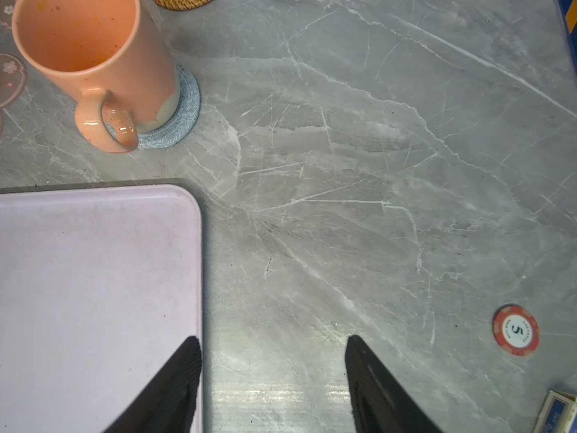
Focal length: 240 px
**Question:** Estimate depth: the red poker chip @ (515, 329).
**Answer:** 238 millimetres.

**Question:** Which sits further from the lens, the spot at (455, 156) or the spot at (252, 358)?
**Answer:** The spot at (455, 156).

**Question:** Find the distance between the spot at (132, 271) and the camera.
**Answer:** 226 millimetres.

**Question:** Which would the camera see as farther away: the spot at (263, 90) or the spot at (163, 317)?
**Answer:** The spot at (263, 90).

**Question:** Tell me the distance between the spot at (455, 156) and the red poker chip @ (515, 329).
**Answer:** 160 millimetres.

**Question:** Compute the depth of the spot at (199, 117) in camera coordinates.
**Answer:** 256 millimetres.

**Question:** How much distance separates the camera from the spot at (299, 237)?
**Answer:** 242 millimetres.

